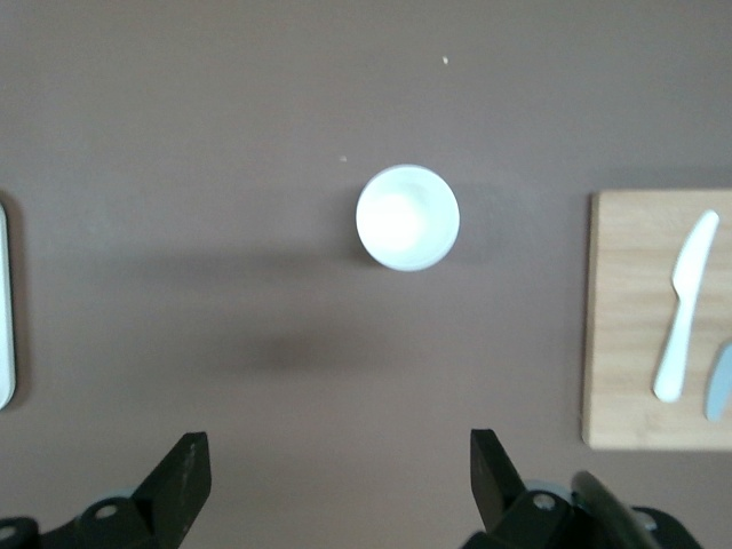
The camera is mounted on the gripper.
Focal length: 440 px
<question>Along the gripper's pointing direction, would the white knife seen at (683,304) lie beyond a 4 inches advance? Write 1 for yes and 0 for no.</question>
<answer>1</answer>
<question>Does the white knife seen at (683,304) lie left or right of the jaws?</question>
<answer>right</answer>
